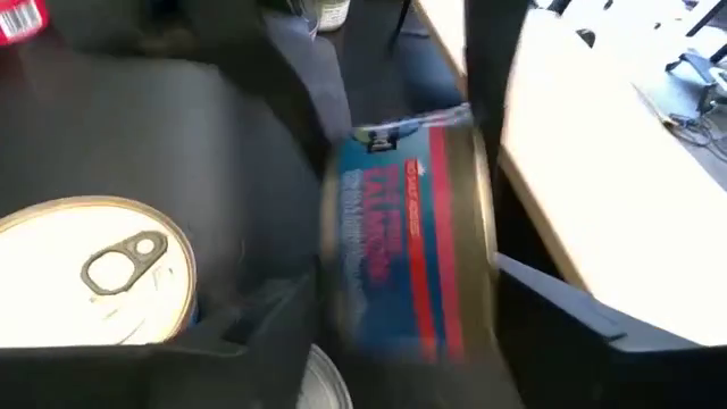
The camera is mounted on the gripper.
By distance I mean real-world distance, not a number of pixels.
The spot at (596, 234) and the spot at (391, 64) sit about 25.7 centimetres from each other.
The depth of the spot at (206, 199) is 23.6 centimetres.
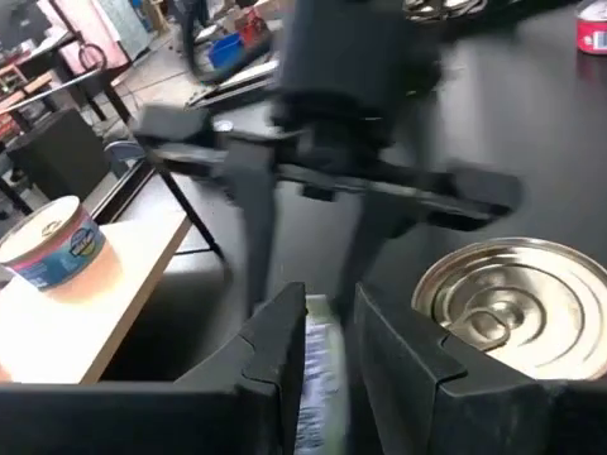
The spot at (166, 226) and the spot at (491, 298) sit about 27.7 centimetres from each other.
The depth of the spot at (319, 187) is 20.7 centimetres.
